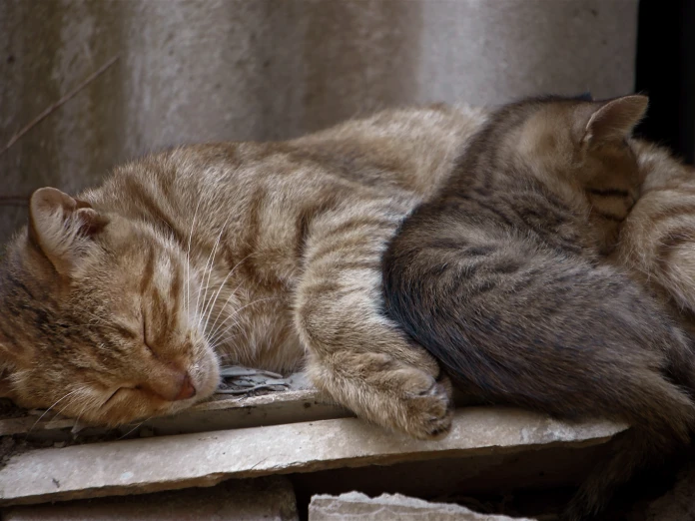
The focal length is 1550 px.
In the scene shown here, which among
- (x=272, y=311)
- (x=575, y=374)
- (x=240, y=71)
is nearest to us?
(x=575, y=374)

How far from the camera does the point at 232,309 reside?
5.68 metres

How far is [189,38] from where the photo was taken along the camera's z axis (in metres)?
8.18

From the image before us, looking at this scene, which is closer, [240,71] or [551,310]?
[551,310]

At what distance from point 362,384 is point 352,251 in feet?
3.18

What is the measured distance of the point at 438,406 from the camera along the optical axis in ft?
14.6

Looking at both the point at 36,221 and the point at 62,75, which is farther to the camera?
the point at 62,75

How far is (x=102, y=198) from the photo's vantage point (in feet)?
19.6

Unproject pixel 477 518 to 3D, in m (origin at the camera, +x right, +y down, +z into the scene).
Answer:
(0.32, 0.63, 3.80)

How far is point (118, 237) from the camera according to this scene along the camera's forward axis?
5295 millimetres

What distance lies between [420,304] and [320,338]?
0.36m

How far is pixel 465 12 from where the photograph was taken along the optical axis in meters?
8.16

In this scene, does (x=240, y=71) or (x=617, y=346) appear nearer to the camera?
(x=617, y=346)

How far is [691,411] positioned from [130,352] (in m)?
1.70

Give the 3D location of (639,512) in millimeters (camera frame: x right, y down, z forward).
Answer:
(888, 767, 4726)

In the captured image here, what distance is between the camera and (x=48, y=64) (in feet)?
26.7

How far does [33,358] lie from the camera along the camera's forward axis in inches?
192

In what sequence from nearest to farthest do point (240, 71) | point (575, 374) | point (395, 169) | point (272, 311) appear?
1. point (575, 374)
2. point (272, 311)
3. point (395, 169)
4. point (240, 71)

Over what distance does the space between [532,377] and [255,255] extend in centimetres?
160

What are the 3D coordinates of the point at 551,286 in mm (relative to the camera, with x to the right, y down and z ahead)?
(629, 82, 4786)

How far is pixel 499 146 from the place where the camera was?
6306mm

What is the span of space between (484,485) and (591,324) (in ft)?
3.00

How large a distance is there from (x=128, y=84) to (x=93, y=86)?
19cm
